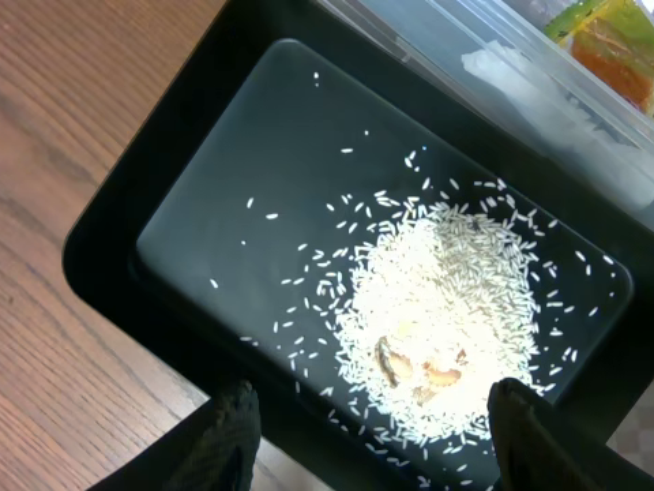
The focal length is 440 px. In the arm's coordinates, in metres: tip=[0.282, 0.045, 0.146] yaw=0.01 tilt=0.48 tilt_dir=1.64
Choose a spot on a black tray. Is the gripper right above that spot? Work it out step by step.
Black tray: pixel (192, 251)
Going straight down, the gripper lands at: (376, 314)
Offset right in the image ≈ -0.108 m
Offset up in the image ≈ 0.034 m
Image right, in the arm's axes = (cos(yaw), sin(yaw)) = (cos(0.01), sin(0.01)) = (1.000, 0.010)
Image up, in the arm's axes = (-sin(yaw), cos(yaw)) = (-0.010, 1.000)
Move = offset right · image right + offset up · image up = -0.108 · (1.000, 0.010) + 0.034 · (-0.010, 1.000) = (-0.108, 0.033) m
Target = tip + move = (0.282, 0.045) + (-0.108, 0.033) = (0.174, 0.078) m
Length of the move = √((-0.108)² + 0.033²) = 0.113 m
Lined up (within 0.02 m)? 0.113 ≥ 0.02, so no
